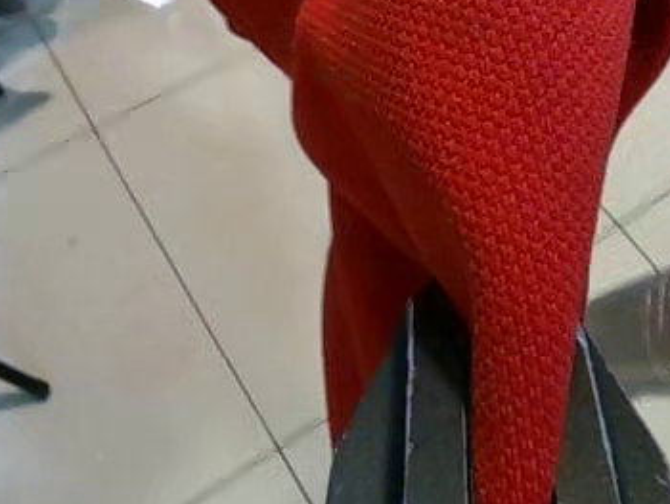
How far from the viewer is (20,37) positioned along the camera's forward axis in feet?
4.135

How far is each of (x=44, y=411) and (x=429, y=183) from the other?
3.329 ft

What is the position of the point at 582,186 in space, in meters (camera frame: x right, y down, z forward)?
(0.023, -0.006, 0.071)

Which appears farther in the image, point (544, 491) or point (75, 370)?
point (75, 370)

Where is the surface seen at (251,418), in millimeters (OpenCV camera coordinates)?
(-101, 204, 982)

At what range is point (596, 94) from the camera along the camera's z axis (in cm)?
7.2

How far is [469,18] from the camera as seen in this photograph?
0.071 metres

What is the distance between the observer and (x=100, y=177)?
44.96 inches

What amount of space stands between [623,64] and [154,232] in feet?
3.474

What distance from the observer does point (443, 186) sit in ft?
0.233

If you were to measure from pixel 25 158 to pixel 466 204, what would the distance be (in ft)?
3.910

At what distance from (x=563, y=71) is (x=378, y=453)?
0.039m

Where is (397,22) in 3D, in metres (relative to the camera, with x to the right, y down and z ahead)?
(0.006, -0.023, 0.075)

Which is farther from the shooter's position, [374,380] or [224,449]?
[224,449]

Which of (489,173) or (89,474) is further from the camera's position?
(89,474)

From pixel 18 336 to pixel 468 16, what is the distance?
3.486ft

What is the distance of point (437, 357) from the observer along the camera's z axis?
7.6 cm

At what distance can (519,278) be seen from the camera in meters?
0.069

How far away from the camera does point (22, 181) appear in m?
1.143

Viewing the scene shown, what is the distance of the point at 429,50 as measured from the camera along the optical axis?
0.072 m
